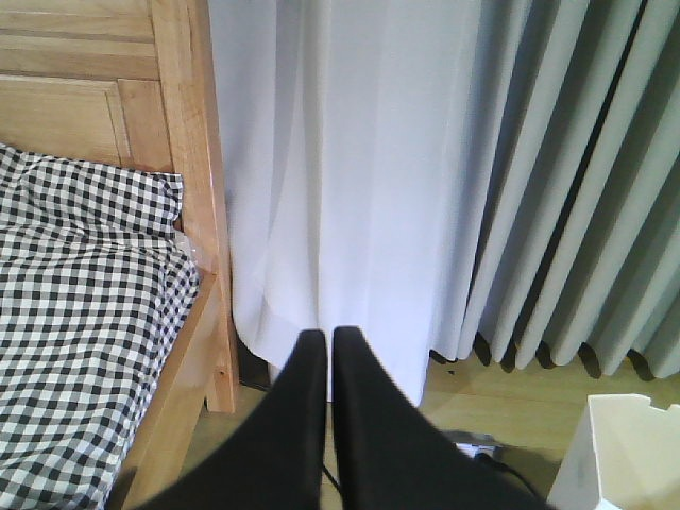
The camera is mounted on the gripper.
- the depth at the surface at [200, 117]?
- 795 millimetres
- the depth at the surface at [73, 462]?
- 539 millimetres
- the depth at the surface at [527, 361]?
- 1279 millimetres
